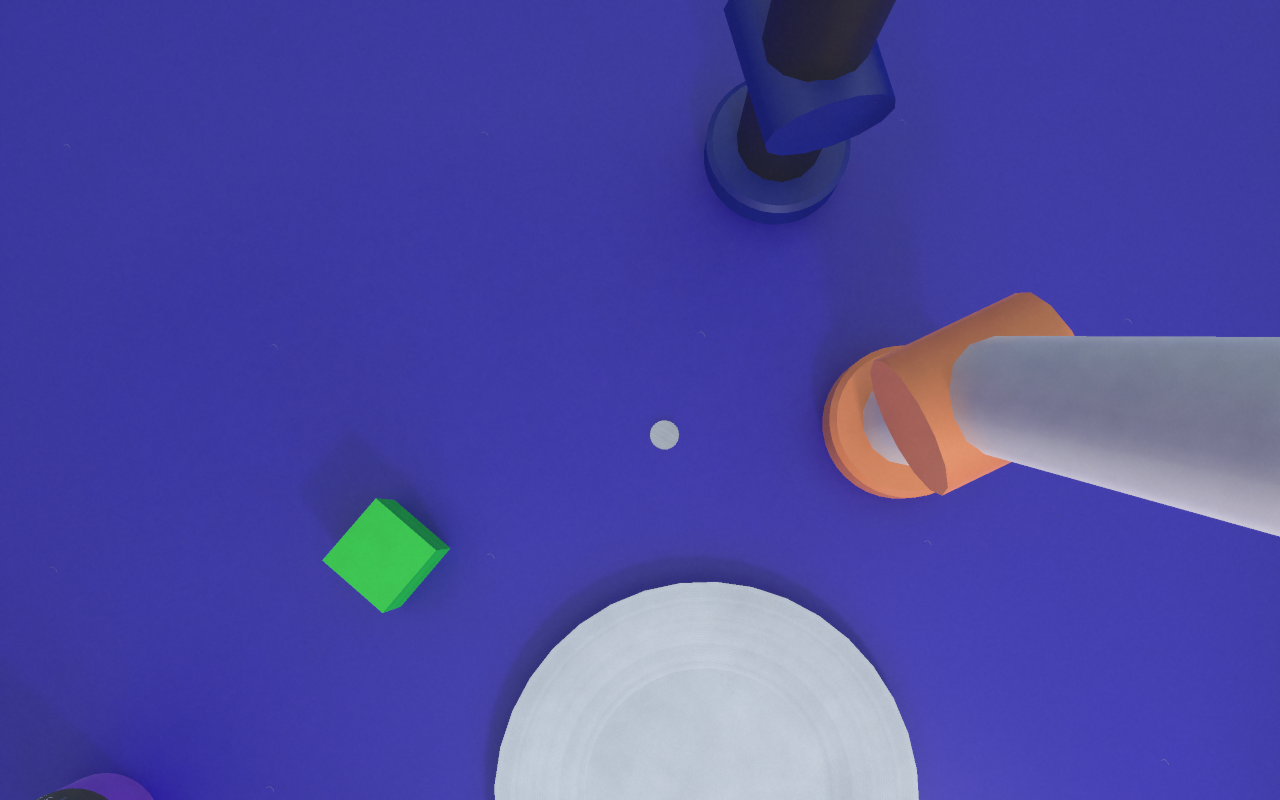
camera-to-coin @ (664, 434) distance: 71.3cm.
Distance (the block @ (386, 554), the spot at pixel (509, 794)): 17.2cm.
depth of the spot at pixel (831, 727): 68.6cm.
